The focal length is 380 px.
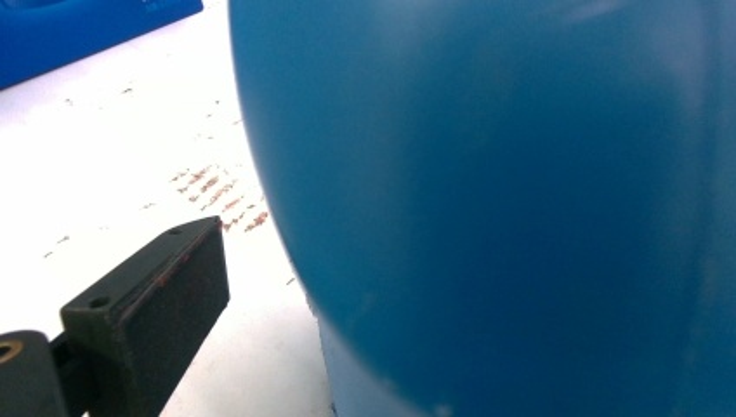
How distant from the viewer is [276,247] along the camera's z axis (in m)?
0.203

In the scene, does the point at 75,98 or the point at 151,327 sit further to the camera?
the point at 75,98

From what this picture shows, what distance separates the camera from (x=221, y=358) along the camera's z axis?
165 mm

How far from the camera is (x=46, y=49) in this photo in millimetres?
304

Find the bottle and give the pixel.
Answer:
[521, 190]

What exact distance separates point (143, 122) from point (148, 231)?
0.348 feet

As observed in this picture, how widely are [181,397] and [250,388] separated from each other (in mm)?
28

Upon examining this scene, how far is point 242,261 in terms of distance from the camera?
197mm

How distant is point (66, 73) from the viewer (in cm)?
31.2

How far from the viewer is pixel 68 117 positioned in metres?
0.275

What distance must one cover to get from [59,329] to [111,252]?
0.042 m

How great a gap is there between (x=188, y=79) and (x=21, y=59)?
12.6cm

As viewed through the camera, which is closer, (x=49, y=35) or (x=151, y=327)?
(x=151, y=327)

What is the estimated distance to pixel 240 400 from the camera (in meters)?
0.155

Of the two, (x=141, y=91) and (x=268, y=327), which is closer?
(x=268, y=327)

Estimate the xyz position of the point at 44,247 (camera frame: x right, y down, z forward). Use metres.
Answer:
(-0.174, 0.021, 0.201)

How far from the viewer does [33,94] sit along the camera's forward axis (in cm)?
29.2

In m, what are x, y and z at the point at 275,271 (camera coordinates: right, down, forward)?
(-0.047, 0.033, 0.193)
